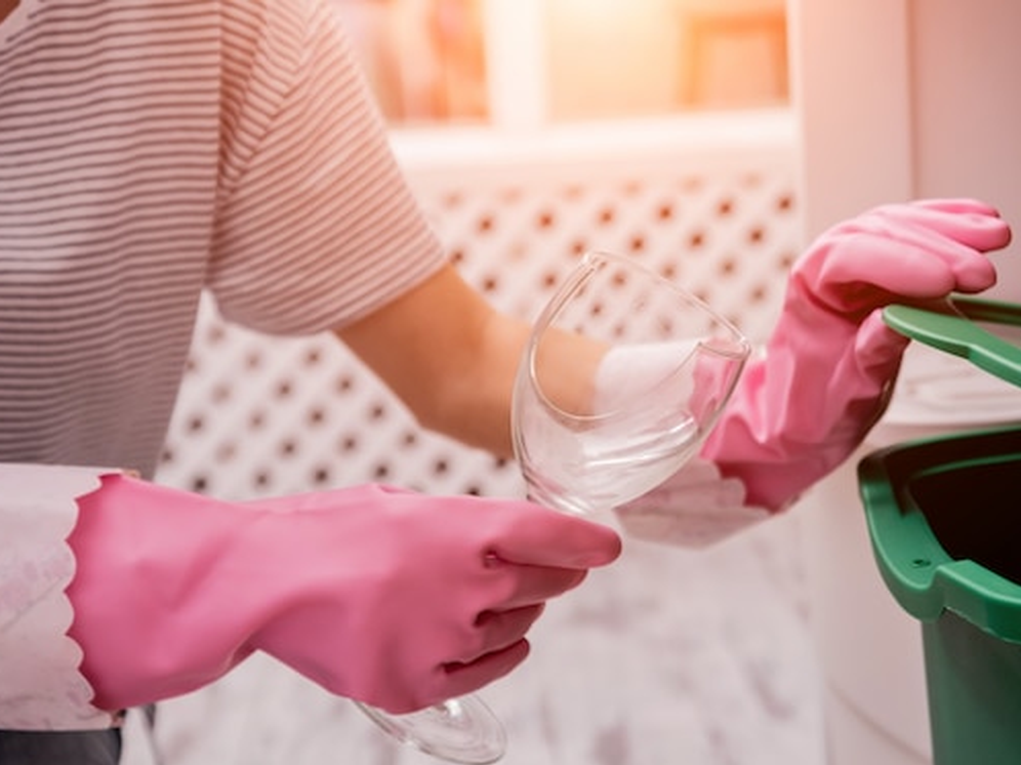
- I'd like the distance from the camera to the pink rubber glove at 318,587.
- The pink rubber glove at 318,587 lies at roughly 82.5 cm from the camera.
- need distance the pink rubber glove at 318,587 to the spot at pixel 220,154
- The segment joining the pink rubber glove at 318,587 and the spot at pixel 220,154 has a length of 29.6 cm.
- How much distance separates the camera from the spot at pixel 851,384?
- The depth of the spot at pixel 851,384 is 93.0 cm.
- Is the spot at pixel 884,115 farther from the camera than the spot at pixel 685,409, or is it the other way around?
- Looking at the spot at pixel 884,115 and the spot at pixel 685,409, the one further back is the spot at pixel 884,115.
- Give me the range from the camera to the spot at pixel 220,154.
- The range from the camera to the spot at pixel 220,154 is 103.7 cm.
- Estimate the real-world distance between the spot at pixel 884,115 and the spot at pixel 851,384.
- As the crow flies, the spot at pixel 884,115 to the spot at pixel 851,384 is 24.6 cm.
